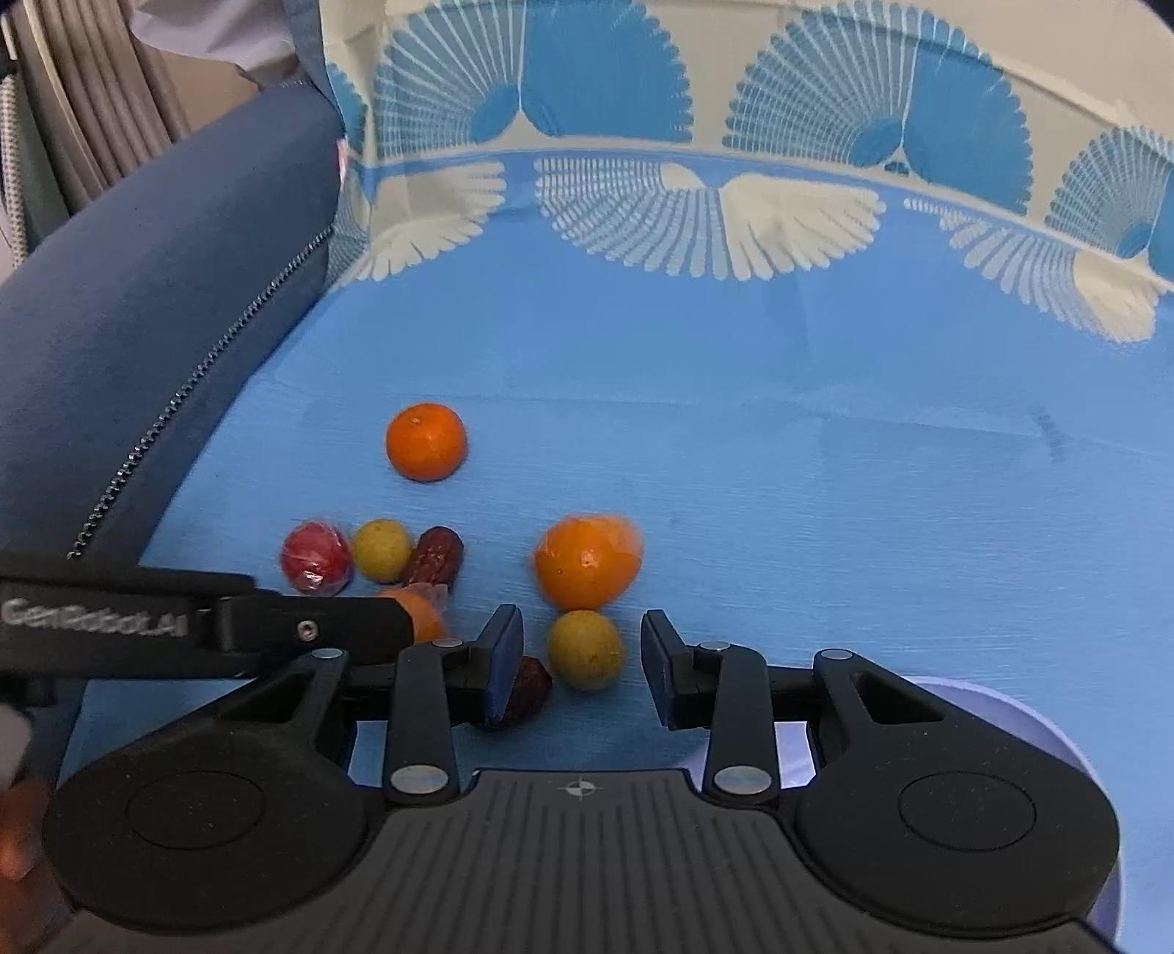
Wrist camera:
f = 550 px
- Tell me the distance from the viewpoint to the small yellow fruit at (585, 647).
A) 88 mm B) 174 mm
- B
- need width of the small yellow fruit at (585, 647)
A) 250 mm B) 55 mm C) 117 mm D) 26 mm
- D
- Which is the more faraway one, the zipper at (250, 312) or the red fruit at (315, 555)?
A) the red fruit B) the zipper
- B
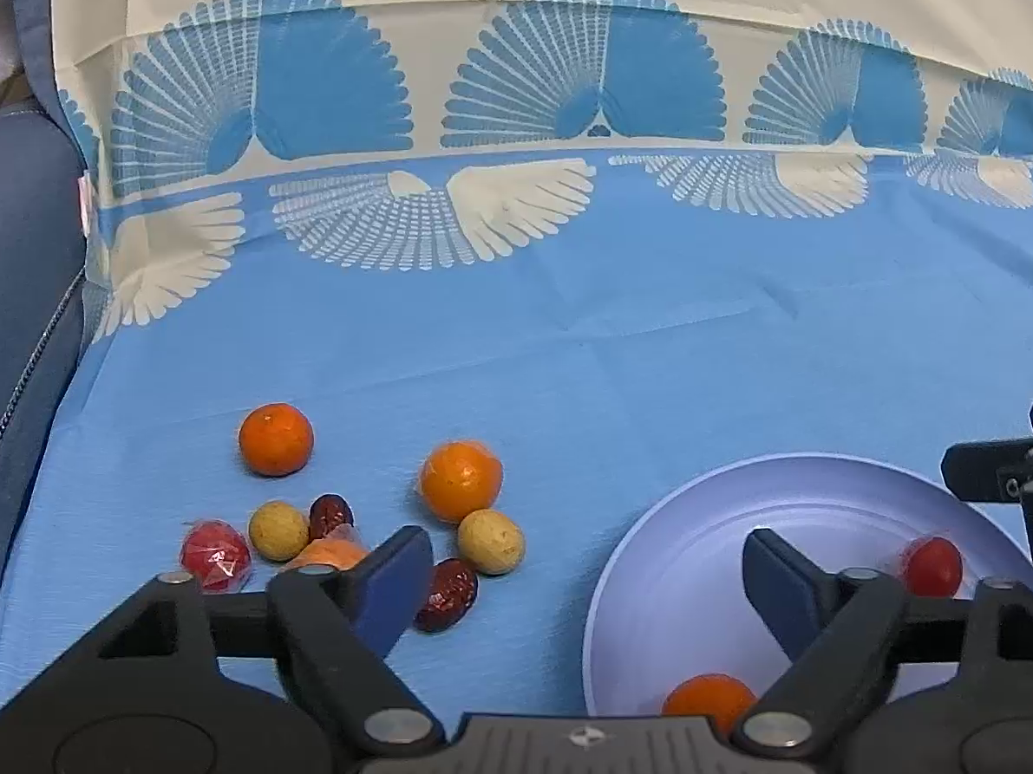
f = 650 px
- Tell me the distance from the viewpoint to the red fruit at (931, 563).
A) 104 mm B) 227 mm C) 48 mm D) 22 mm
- B
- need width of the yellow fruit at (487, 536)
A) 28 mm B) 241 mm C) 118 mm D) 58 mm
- A
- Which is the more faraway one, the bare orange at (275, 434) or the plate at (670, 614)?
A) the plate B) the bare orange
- B
